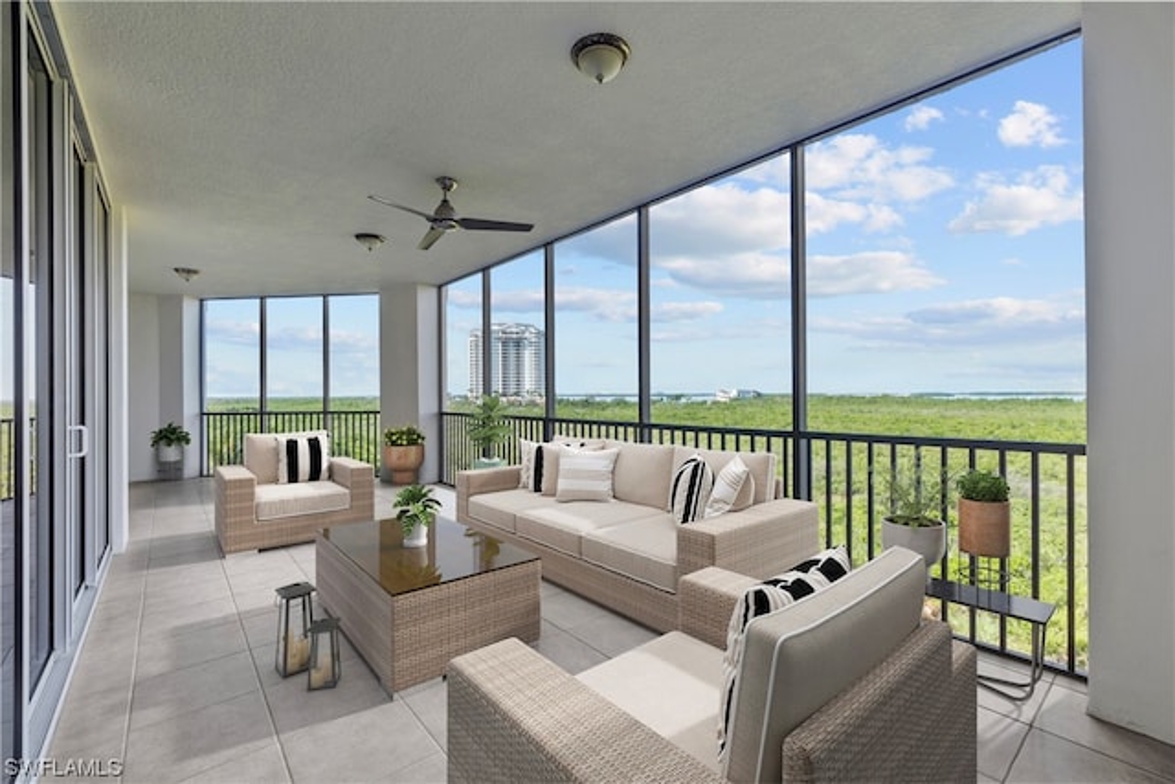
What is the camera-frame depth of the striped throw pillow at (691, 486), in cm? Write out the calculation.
Edge pixels: (699, 454), (684, 524)
True size parallel to the image plane ≈ 37.9 cm
Size in pixels = sqrt((699 - 684)^2 + (524 - 454)^2) = 72 px
Focal length ≈ 550 px
Distance = focal length * true size / size in pixels = 550 * 37.9 / 72 = 289.5 cm
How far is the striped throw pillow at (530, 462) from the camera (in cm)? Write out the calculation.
Edge pixels: (532, 441), (531, 491)
True size parallel to the image plane ≈ 37.3 cm
Size in pixels = sqrt((532 - 531)^2 + (491 - 441)^2) = 50 px
Distance = focal length * true size / size in pixels = 550 * 37.3 / 50 = 410.3 cm
